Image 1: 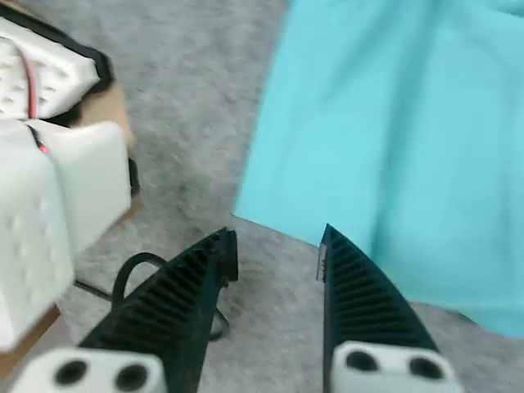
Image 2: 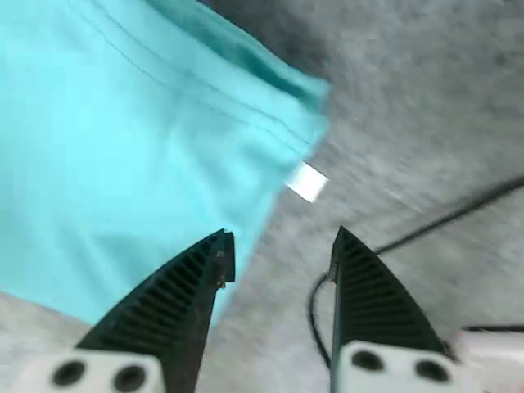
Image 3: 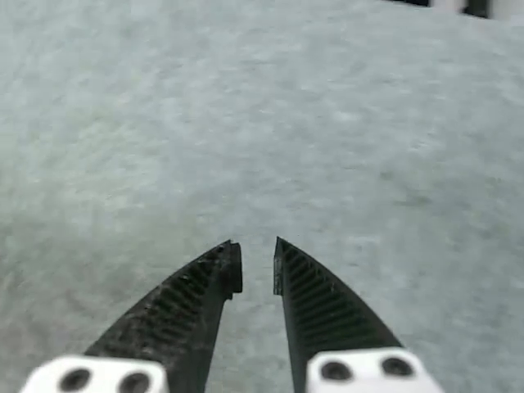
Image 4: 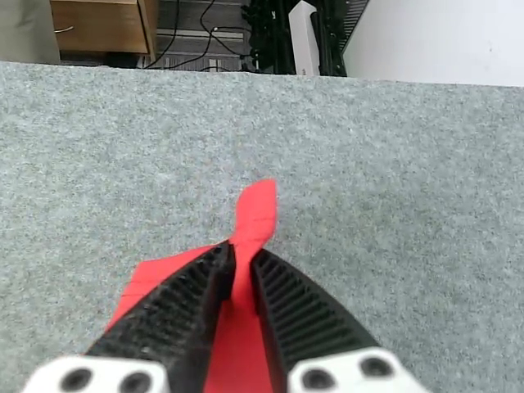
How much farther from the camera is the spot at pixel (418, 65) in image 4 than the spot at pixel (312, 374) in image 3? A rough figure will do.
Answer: 62 centimeters
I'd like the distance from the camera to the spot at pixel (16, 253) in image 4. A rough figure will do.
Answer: 28 centimeters
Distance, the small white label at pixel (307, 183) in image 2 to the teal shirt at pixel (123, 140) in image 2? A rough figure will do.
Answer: 9 centimeters
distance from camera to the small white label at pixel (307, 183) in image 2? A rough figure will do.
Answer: 19 centimeters
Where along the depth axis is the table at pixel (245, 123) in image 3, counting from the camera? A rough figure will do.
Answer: 29 centimeters
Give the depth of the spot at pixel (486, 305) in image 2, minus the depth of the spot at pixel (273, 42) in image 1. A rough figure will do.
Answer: 7 centimeters
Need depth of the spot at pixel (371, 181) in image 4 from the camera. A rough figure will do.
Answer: 32 centimeters
